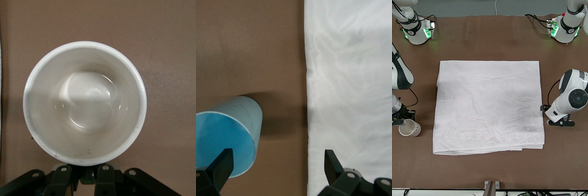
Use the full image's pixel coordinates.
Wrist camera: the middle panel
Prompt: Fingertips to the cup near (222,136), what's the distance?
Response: ~0.084 m

